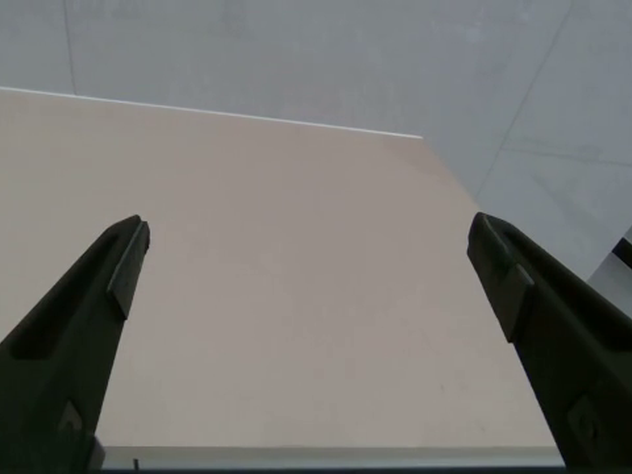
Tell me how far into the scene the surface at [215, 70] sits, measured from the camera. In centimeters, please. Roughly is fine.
Roughly 72 centimeters from the viewpoint.
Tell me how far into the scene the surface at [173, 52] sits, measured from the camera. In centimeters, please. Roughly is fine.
Roughly 69 centimeters from the viewpoint.
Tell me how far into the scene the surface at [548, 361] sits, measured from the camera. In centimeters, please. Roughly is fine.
Roughly 9 centimeters from the viewpoint.
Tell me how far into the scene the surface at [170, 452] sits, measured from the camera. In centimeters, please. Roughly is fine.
Roughly 30 centimeters from the viewpoint.
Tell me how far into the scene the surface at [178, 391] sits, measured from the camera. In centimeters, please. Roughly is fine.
Roughly 33 centimeters from the viewpoint.
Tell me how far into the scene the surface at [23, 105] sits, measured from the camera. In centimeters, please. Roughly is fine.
Roughly 57 centimeters from the viewpoint.
